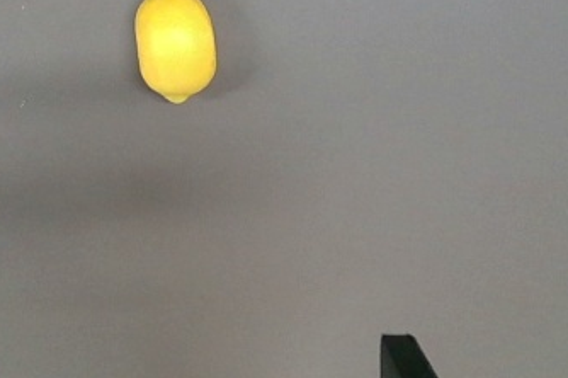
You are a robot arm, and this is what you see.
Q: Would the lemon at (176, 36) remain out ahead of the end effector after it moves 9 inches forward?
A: yes
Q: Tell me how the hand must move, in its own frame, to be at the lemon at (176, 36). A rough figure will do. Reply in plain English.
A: The hand-frame displacement from the fingertips to the lemon at (176, 36) is 0.03 meters left, 0.07 meters up and 0.34 meters forward.
